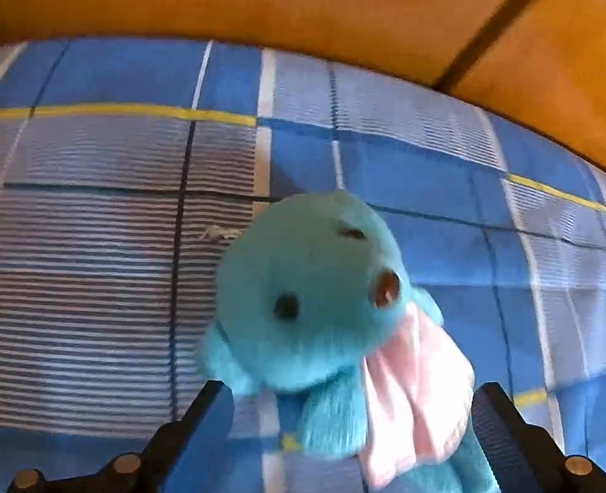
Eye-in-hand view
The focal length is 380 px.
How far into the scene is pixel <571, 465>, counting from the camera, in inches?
2.2 inches.
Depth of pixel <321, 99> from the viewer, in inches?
8.7 inches.
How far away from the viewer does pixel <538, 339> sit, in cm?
20.1 centimetres.
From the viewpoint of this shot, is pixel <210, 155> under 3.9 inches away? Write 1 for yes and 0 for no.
0
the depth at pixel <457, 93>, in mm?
292 millimetres.
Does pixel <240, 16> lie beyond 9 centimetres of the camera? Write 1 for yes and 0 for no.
1
